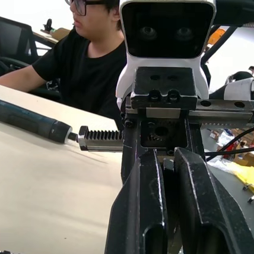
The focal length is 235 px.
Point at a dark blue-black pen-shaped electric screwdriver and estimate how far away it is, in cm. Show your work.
Position in the image: (22, 119)
Opposite edges: (20, 128), (28, 109)
Apparent size = sqrt((28 - 20)^2 + (128 - 109)^2) = 21 px
Actual size: about 3.8 cm
Distance from the camera = focal length * actual size / apparent size = 235 * 3.8 / 21 = 42.5 cm
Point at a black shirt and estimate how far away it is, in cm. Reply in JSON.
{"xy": [85, 66], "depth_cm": 88.6}
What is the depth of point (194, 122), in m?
0.140
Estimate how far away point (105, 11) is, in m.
0.809
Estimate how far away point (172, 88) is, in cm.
12.6
